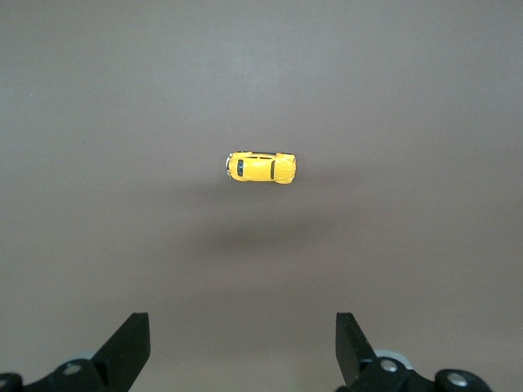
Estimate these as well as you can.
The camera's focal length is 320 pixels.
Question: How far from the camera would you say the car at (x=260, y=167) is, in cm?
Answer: 48.6

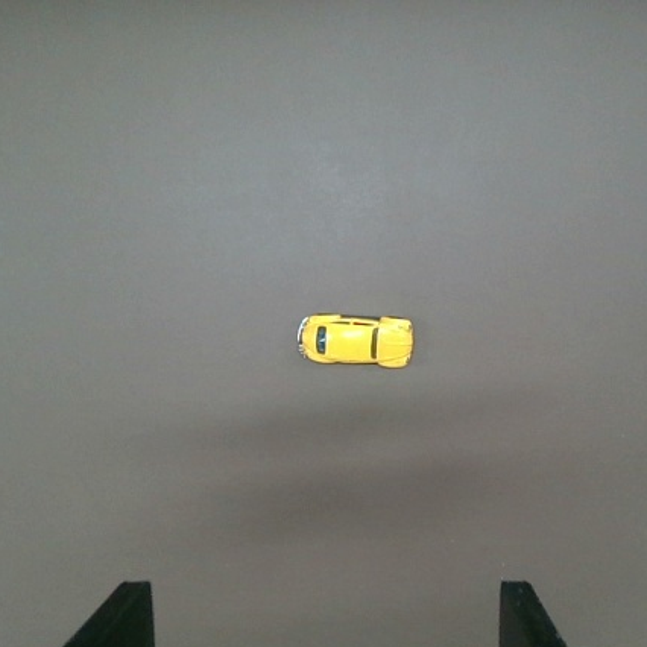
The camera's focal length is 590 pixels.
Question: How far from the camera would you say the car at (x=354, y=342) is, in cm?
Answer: 55.1

